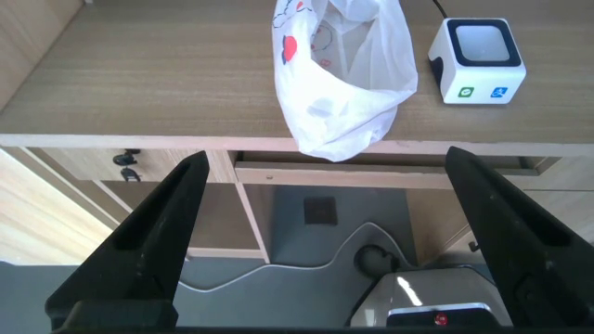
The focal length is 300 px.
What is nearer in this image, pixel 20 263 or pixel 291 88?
pixel 291 88

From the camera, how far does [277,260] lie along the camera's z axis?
3.313 ft

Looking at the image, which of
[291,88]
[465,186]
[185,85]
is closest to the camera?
[465,186]

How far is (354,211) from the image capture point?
1103mm

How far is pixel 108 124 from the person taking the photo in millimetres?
418

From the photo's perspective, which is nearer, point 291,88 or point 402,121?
point 291,88

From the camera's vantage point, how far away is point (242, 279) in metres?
0.978

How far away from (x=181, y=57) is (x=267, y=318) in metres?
0.758

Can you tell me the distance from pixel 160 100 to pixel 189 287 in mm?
714

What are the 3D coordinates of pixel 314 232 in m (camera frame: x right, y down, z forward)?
(0.065, 0.202, 1.062)

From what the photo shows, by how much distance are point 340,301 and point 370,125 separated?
0.727 m

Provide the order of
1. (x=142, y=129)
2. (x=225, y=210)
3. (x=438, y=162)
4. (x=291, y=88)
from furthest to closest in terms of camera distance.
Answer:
(x=225, y=210) → (x=438, y=162) → (x=142, y=129) → (x=291, y=88)

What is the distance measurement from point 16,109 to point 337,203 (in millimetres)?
902

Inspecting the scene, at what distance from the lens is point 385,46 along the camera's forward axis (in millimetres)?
465

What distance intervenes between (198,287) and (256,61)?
29.92 inches

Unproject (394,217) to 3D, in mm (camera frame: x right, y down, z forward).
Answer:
(353, 155, 1087)

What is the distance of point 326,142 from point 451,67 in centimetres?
21.3

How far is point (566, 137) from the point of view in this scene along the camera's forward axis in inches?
15.90

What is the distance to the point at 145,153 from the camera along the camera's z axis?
1.516 ft

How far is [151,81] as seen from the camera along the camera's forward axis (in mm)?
465

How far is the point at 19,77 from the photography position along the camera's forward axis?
1.518ft

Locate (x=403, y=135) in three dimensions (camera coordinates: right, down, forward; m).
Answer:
(0.143, -0.050, 0.404)

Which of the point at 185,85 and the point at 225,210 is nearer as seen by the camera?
the point at 185,85
